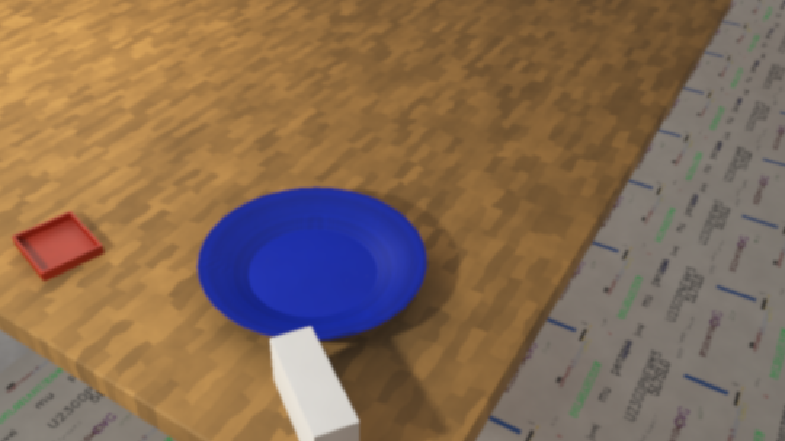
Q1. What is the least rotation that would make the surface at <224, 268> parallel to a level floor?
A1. roughly 27°

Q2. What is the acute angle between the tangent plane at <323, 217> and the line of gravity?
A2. roughly 67°

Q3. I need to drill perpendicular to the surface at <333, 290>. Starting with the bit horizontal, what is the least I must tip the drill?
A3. roughly 90°

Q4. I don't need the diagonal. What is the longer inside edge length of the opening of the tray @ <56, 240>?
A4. roughly 6.6 cm

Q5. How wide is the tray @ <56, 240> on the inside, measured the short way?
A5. roughly 5.7 cm

